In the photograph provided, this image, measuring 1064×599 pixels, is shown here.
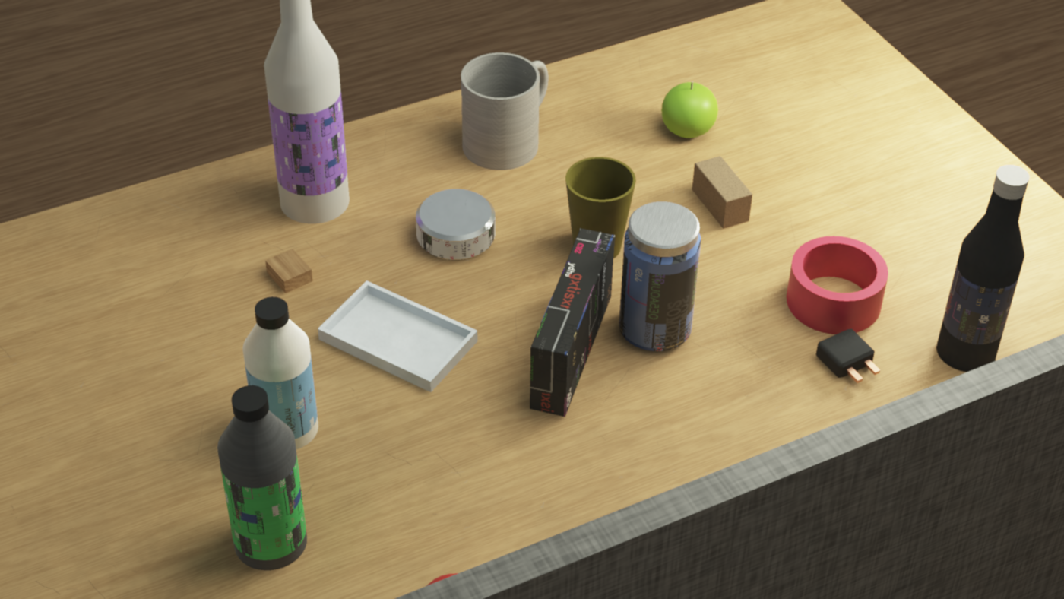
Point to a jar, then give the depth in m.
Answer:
(659, 276), 1.655 m

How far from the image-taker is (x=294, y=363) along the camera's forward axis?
1559 millimetres

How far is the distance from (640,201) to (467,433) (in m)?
0.393

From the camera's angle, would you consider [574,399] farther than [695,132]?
No

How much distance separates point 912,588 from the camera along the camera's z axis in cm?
109.0

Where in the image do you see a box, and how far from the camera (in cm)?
(571, 322), 163.7 cm

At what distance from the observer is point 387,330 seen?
1747mm

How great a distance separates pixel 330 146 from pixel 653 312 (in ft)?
1.292

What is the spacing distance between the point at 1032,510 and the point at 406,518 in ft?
2.127

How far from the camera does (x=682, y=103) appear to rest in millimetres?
1945

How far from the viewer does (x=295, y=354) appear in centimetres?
155.8

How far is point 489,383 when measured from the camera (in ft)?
5.572

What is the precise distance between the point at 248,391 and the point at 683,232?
1.520 ft

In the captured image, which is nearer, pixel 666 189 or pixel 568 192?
pixel 568 192

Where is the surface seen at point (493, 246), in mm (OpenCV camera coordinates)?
(-41, -57, 1845)

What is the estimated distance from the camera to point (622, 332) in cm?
174.0

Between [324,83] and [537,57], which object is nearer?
[324,83]

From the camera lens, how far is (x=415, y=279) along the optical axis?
1807mm

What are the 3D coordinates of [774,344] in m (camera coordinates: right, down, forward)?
(0.246, 0.046, 1.742)
